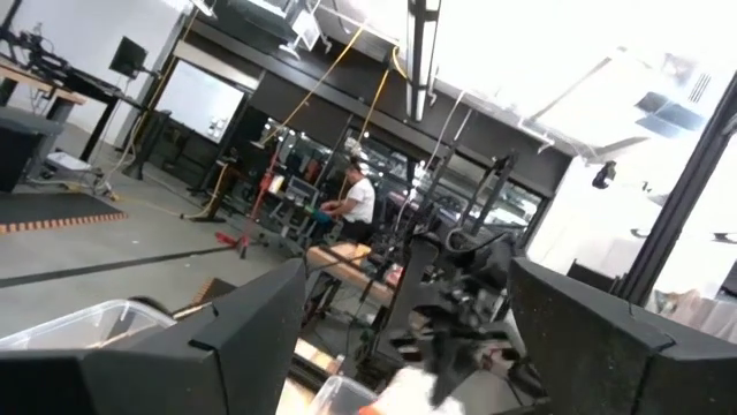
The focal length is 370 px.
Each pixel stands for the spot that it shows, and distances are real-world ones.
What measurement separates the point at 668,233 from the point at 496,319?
0.441 m

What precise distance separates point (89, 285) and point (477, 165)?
4.153 m

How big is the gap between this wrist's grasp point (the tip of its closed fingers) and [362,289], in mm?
2044

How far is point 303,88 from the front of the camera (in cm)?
487.2

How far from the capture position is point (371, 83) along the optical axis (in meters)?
4.881

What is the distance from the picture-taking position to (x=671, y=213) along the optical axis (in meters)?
0.683

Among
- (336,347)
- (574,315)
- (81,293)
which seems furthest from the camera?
(336,347)

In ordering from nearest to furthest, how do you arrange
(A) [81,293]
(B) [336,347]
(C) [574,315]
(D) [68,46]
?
(C) [574,315] → (A) [81,293] → (B) [336,347] → (D) [68,46]

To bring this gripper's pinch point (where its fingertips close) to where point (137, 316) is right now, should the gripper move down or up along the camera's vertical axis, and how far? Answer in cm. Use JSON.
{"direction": "down", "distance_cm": 10.9}

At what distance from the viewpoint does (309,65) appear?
16.050 ft

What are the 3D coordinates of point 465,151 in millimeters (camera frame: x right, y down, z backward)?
(1227, -777, -4884)

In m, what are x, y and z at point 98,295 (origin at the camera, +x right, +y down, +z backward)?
(-1.578, 0.488, -2.125)

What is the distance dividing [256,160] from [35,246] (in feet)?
8.157

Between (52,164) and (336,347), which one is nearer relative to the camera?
(336,347)

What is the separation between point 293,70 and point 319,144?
105.8cm

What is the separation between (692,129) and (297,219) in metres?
3.943

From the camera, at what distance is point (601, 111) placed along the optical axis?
148.04 inches

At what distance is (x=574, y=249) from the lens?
15.250 feet

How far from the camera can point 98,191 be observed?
11.836 ft

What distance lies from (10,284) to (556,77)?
14.153ft

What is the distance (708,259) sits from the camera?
332.2 cm

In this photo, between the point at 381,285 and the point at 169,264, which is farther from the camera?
the point at 169,264

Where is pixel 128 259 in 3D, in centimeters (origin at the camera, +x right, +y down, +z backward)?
(-177.1, 35.6, -268.3)

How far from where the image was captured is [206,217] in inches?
172.62

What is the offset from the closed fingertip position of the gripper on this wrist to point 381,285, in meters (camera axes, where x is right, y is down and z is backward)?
(0.045, 0.405, -2.022)

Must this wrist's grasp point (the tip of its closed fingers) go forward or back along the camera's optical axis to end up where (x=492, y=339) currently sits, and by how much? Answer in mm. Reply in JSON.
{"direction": "forward", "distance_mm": 351}

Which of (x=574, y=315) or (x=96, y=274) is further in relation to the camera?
(x=96, y=274)
